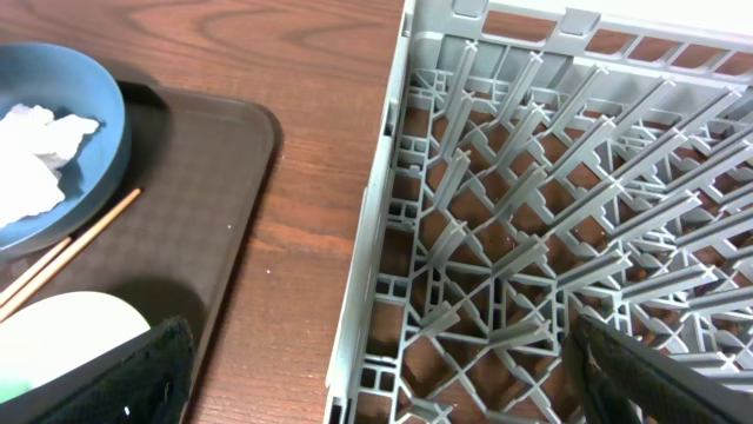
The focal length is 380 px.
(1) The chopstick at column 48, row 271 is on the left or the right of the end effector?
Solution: Left.
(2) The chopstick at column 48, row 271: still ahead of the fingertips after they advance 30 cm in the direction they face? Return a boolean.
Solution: False
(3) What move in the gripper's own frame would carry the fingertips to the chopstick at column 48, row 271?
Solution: Left: 25.5 cm, down: 9.5 cm, forward: 17.6 cm.
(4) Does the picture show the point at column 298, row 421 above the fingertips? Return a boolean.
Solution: False.
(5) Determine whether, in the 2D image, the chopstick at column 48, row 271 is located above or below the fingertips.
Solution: Above.
